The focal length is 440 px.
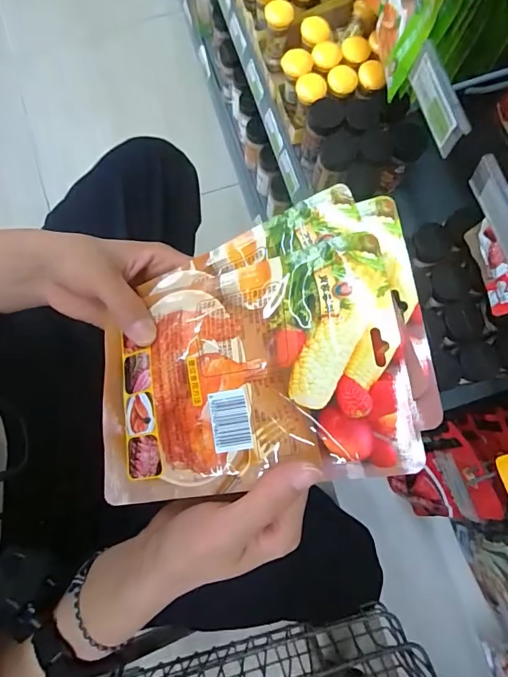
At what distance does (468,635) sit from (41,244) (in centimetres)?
96.8

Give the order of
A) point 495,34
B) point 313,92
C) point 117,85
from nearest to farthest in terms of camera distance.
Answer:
point 495,34, point 313,92, point 117,85

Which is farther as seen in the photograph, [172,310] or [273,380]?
[172,310]

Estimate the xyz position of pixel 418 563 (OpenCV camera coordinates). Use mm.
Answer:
(351, 481, 942)

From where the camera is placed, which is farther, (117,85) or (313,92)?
(117,85)

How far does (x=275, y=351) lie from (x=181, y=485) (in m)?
0.09

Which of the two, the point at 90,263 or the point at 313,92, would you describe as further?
the point at 313,92

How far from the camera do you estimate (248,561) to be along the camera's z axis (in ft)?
0.76

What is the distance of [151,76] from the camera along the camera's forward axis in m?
1.42

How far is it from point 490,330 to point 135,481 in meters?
0.55

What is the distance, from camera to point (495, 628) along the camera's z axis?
0.81 m

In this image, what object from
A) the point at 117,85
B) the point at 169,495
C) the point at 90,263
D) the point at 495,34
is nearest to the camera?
the point at 169,495

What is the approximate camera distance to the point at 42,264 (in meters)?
0.30

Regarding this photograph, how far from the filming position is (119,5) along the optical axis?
4.519 ft

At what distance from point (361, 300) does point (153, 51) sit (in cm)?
147.9

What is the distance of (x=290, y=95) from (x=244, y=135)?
0.23 m

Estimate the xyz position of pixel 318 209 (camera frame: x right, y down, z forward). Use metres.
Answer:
(0.037, -0.073, 0.250)

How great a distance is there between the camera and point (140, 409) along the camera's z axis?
26.2 cm

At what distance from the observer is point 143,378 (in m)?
0.26

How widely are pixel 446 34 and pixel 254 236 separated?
46.6 centimetres

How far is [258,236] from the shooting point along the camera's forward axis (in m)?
0.26

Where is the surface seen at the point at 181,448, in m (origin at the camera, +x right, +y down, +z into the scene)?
(-0.041, 0.062, 0.249)

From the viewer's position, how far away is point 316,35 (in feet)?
2.31
